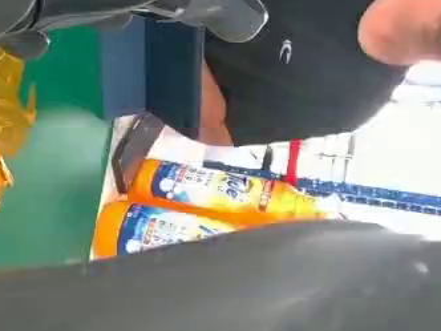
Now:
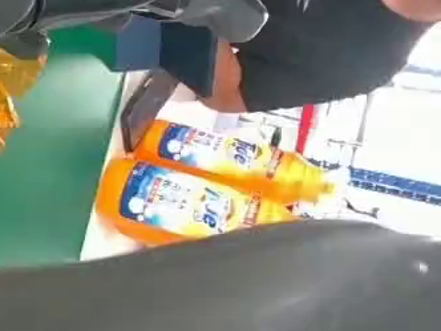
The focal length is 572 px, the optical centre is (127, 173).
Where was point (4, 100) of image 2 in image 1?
out of view
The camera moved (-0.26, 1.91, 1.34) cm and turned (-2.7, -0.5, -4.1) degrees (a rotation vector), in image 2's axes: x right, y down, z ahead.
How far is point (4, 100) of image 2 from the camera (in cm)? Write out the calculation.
In image 1: out of view, so can't triangulate
Depth by eye ≈ 44.9 cm
